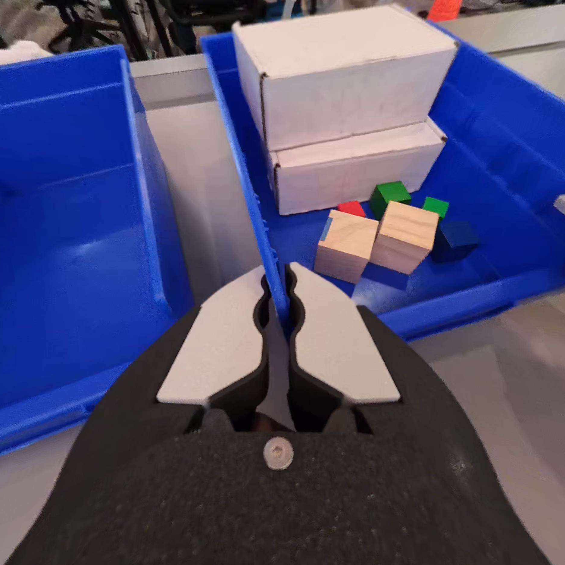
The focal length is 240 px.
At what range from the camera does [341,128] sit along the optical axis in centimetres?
20.7

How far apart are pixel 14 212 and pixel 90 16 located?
3120 mm

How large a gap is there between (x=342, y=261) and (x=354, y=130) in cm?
11.9

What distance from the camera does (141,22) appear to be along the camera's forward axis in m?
1.801

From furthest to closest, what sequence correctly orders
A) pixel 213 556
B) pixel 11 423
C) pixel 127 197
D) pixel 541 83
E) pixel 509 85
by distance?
pixel 541 83
pixel 127 197
pixel 509 85
pixel 11 423
pixel 213 556

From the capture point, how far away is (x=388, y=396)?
0.207ft

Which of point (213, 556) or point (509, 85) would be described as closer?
point (213, 556)

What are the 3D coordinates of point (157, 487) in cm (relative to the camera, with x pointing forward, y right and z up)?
(4.4, -2.3, -3.7)

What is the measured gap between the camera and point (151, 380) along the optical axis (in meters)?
0.067

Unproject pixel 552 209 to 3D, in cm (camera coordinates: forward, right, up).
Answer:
(16.9, 18.7, 5.1)

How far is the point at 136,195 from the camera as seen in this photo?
0.899 feet

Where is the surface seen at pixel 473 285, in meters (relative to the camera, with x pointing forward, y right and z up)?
(0.205, 0.161, -0.003)

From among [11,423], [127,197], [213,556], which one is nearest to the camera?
[213,556]

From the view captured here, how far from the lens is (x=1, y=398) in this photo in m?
0.176

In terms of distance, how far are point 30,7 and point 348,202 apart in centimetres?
500.2

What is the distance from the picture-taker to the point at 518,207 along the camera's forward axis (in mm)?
187

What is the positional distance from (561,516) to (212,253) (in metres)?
0.293

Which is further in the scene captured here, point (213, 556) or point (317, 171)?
point (317, 171)

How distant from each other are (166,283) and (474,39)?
683mm

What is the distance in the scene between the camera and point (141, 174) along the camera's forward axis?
0.133 m

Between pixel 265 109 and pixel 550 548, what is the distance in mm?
319

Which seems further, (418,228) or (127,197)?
(127,197)

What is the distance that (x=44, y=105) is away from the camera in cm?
23.6
